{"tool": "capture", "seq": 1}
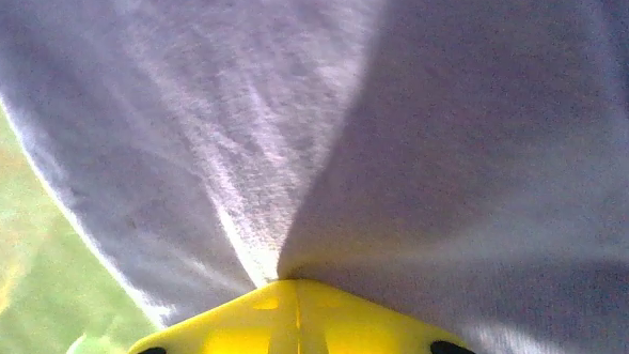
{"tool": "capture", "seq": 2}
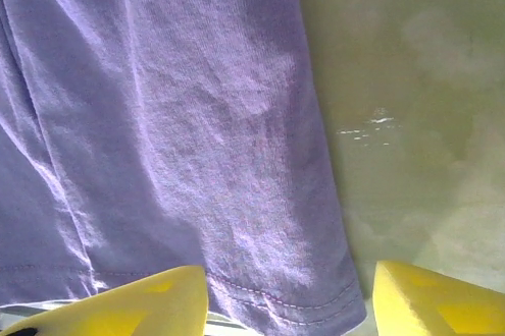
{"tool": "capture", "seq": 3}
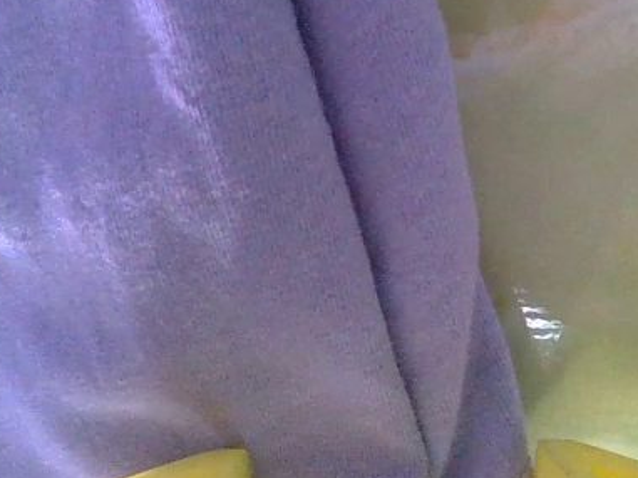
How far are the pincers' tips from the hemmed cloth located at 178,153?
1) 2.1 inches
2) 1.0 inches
1) 2.1 inches
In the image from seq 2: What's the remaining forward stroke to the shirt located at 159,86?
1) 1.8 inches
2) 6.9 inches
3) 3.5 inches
1) 1.8 inches
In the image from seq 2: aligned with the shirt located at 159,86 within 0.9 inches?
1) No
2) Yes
1) No
